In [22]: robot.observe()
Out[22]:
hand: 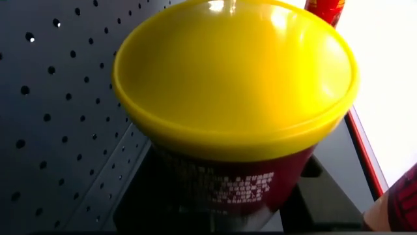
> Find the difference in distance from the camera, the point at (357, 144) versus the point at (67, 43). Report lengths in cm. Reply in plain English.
Close to 8.8 cm.
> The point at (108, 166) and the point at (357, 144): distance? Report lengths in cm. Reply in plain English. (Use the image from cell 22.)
I get 31.9 cm.
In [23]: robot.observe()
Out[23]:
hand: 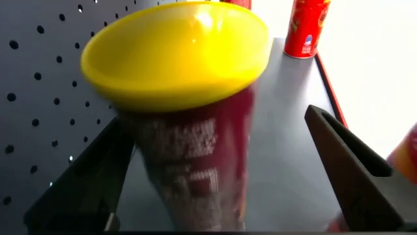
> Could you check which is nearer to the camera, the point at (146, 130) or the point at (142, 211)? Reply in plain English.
Looks like the point at (146, 130).
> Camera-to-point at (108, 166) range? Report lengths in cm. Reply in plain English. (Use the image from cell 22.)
I'd say 24.9 cm.
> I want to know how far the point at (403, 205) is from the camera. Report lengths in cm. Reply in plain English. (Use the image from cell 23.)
Roughly 6.4 cm from the viewpoint.
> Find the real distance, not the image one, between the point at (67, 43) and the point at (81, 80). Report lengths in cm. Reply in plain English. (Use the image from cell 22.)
I'd say 3.5 cm.
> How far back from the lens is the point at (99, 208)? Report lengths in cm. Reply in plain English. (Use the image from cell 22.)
Estimated at 23.6 cm.
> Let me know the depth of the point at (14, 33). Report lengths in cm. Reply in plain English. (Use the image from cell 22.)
Approximately 15.4 cm.
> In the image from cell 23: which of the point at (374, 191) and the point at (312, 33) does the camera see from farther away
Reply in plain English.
The point at (312, 33) is farther.
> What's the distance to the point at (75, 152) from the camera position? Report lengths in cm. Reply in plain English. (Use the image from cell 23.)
Depth: 21.8 cm.
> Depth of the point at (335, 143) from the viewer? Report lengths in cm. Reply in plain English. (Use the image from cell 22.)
29.0 cm, roughly.
